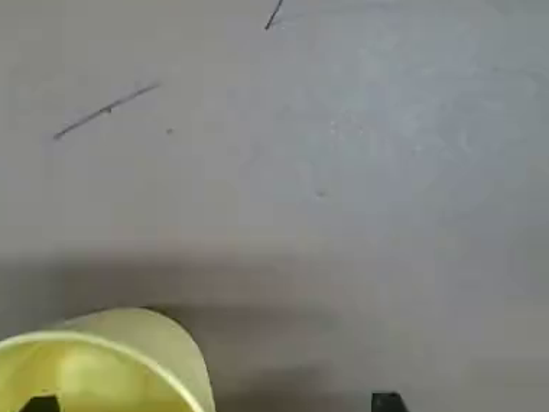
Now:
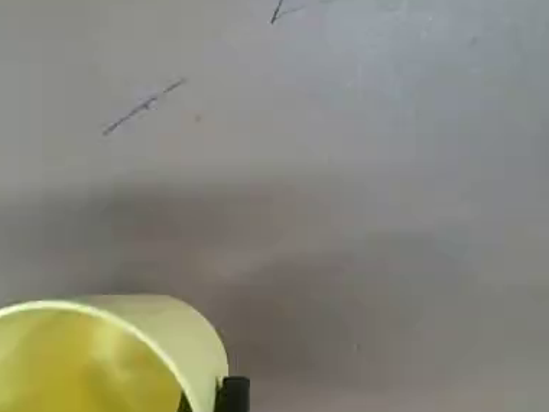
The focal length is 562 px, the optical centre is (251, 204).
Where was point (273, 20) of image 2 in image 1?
[268, 27]
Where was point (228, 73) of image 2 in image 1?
[208, 81]
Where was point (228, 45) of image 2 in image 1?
[211, 50]
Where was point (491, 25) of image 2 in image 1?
[508, 56]
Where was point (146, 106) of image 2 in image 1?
[109, 109]
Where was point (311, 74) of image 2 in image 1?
[303, 91]
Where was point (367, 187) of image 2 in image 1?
[359, 227]
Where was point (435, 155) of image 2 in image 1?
[439, 196]
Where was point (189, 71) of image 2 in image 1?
[163, 75]
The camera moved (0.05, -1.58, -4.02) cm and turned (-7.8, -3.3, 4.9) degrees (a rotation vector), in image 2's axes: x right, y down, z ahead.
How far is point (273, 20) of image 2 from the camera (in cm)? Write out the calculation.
Match in image 1: (268, 27)
Lens distortion: small
Without the rotation = (268, 27) rotated by (7.8, 3.3, -4.9) degrees = (283, -64)
Disparity in y = -64 - 20 = -84 px
Pixels from centre = -64 - 204 = -268 px
Depth = (focal length · move down - pixels from centre · move ahead) / disparity = (562 · (-1.58) - (-268) · (-4.02)) / (-84) = (-887.96 - 1077.36) / (-84) = -1965.32 / (-84) = 23.4 cm
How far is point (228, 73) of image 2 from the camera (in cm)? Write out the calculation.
Match in image 1: (208, 81)
Lens distortion: small
Without the rotation = (208, 81) rotated by (7.8, 3.3, -4.9) degrees = (225, 1)
Disparity in y = 1 - 73 = -72 px
Pixels from centre = 1 - 204 = -203 px
Depth = (focal length · move down - pixels from centre · move ahead) / disparity = (562 · (-1.58) - (-203) · (-4.02)) / (-72) = (-887.96 - 816.06) / (-72) = -1704.02 / (-72) = 23.7 cm
